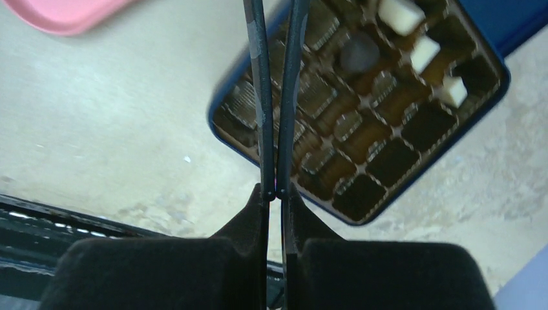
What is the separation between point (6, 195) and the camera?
0.861ft

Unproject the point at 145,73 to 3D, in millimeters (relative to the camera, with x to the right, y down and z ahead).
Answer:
(-113, -73, 235)

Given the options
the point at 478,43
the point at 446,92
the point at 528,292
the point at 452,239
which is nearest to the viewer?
the point at 478,43

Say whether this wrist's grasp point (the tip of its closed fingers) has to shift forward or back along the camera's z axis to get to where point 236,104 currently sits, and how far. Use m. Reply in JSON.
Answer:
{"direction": "forward", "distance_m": 0.103}

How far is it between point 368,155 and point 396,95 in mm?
56

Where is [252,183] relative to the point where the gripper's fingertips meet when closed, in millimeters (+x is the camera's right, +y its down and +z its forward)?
(-26, 9, 147)

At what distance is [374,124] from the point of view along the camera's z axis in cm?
25.0

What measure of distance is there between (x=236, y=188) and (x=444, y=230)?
286 mm

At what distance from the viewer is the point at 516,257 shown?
42.3 cm

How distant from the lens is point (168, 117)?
254mm

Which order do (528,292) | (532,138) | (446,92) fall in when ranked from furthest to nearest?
(528,292) > (532,138) > (446,92)

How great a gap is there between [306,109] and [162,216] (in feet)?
0.617

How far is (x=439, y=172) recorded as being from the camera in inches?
12.89

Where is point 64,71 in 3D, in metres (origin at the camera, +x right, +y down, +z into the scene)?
(-0.174, -0.072, 0.225)

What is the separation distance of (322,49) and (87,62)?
0.630ft

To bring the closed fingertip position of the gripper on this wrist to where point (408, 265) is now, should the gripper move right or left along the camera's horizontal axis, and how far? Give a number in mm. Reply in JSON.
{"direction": "right", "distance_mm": 17}

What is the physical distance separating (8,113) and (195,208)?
178mm

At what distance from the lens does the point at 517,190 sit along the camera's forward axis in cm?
35.9

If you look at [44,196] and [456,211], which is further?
[456,211]

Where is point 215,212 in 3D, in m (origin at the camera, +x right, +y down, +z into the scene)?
(-0.069, 0.058, 0.306)

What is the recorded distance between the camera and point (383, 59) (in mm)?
222

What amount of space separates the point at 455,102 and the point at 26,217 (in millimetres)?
416

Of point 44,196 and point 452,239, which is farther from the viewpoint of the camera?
point 452,239

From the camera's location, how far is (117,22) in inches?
8.48

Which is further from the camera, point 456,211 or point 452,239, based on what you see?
point 452,239

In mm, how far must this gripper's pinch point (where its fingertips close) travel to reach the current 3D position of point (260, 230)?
65

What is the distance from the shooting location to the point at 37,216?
0.275 m
